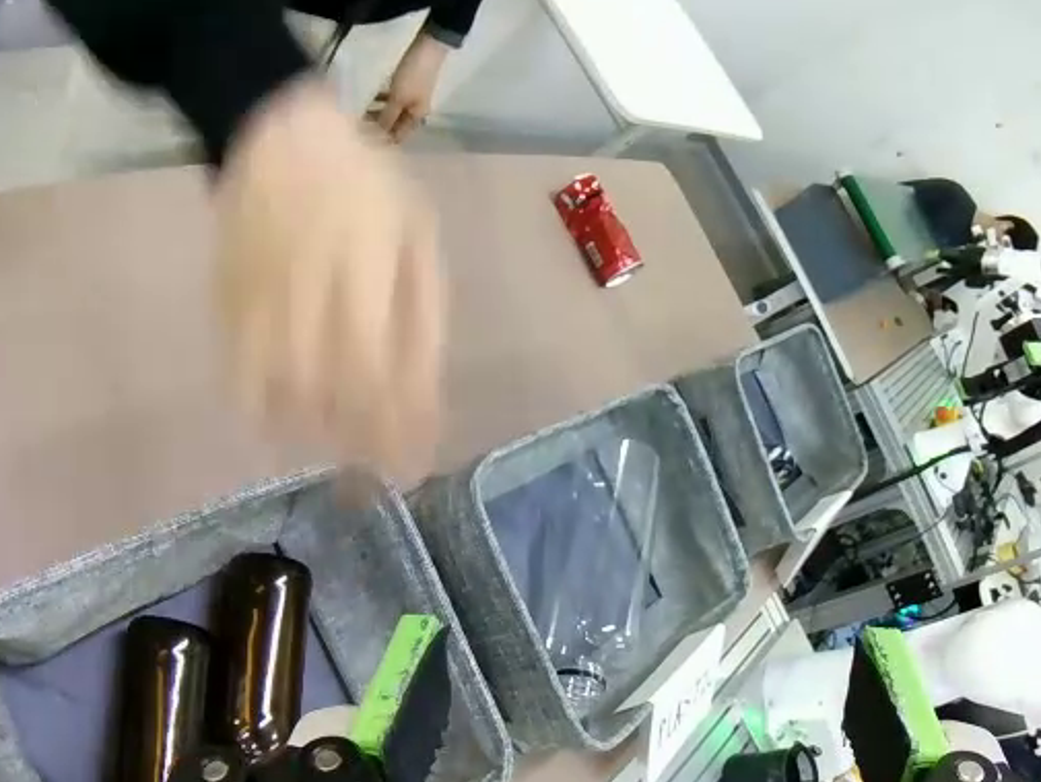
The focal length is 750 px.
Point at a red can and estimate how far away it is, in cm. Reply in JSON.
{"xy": [588, 215], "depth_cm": 82.1}
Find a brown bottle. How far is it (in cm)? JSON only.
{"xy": [258, 624], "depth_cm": 39.2}
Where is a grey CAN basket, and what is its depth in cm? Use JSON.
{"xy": [374, 572], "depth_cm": 44.7}
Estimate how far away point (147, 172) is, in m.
0.480
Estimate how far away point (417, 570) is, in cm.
42.8
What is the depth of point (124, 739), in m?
0.338
